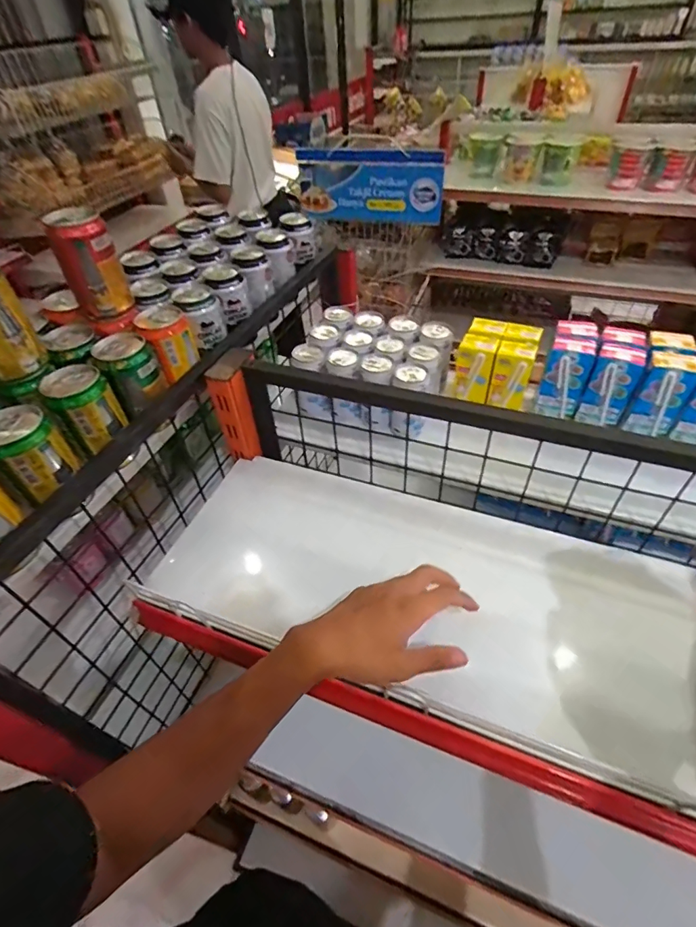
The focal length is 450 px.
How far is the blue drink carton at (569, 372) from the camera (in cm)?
62.2
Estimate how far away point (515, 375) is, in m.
0.62
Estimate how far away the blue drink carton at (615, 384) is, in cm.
60.5
